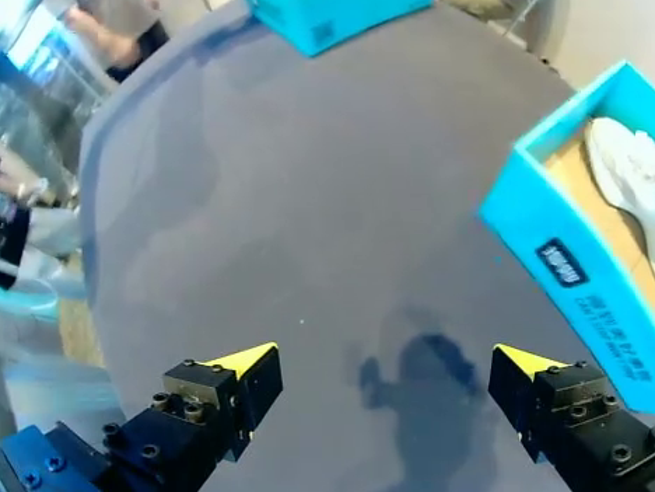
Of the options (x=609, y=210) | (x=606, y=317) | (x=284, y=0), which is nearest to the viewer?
(x=606, y=317)

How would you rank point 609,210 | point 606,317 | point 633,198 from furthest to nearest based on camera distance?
point 609,210, point 633,198, point 606,317

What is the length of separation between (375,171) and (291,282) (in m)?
0.17

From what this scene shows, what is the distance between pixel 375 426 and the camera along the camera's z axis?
0.28 metres

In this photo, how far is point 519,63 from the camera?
0.36 m

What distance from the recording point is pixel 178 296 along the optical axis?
15.47 inches

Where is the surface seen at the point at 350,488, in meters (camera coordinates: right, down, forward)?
(0.010, 0.291, 0.267)

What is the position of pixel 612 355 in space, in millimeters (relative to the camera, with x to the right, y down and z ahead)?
(299, 125, 189)

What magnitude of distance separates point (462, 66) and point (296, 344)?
0.49 meters

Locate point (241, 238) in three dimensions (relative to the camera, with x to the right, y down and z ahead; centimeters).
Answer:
(-11.7, -0.9, 38.8)

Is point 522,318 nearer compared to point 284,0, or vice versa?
point 522,318

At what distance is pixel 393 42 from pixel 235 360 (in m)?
0.55

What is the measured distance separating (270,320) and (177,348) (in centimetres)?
16.6

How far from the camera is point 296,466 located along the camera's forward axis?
290 mm

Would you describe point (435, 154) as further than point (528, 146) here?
Yes

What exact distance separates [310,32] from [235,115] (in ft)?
0.63

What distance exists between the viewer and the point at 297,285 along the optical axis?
351 millimetres

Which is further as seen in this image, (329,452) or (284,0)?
(284,0)

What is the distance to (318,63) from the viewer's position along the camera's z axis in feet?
1.49

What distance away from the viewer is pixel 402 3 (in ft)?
1.39

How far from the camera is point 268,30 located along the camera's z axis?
53.9cm

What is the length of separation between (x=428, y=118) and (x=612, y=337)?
0.36m

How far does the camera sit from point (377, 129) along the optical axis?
38.4 centimetres
